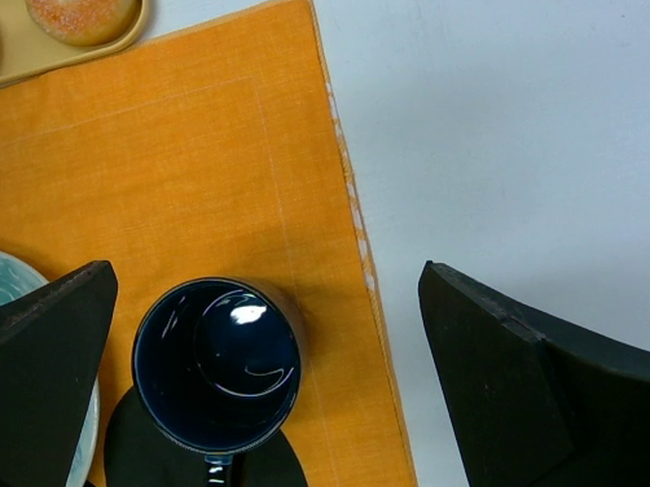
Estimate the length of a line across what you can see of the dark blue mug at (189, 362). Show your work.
True span ≈ 8.7 cm
Opposite edges: (137, 330), (284, 420)
Apparent span = √((284 - 137)² + (420 - 330)²) = 172 px
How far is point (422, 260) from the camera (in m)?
0.32
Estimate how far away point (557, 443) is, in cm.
7.7
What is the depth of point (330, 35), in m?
0.35
